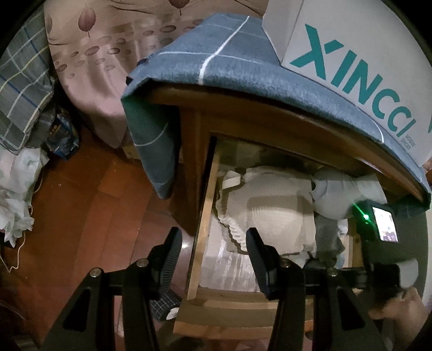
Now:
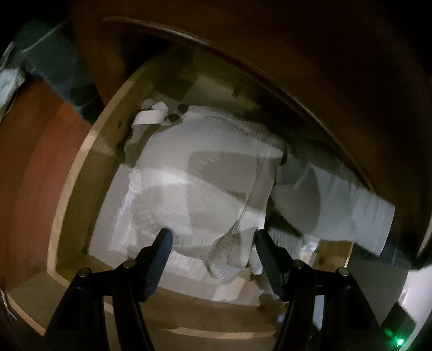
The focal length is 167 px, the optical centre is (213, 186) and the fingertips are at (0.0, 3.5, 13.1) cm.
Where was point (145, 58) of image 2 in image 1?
[214, 147]
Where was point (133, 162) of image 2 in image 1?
[224, 213]
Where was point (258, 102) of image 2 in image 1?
[282, 157]
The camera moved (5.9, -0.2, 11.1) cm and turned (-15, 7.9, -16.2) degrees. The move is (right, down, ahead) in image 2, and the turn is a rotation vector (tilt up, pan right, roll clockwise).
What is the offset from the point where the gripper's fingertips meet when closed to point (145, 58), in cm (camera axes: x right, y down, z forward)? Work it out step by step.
In image 1: (214, 147)
Lens distortion: too large to triangulate
Estimated depth ≈ 11.6 cm
Right of the camera ≈ -6.6 cm
Down from the camera ≈ -12.4 cm
From the fingertips = (right, down, depth) − fingertips = (-6.6, -12.4, 11.6) − (0.0, 3.5, 13.1) = (-6.6, -15.9, -1.5) cm
Between the fingers? no
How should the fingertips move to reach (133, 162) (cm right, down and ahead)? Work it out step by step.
In image 1: (224, 213)
Lens distortion: too large to triangulate
Estimated depth ≈ 16.4 cm
Right of the camera ≈ -8.6 cm
Down from the camera ≈ -2.6 cm
From the fingertips = (right, down, depth) − fingertips = (-8.6, -2.6, 16.4) − (0.0, 3.5, 13.1) = (-8.6, -6.1, 3.3) cm
Between the fingers? no
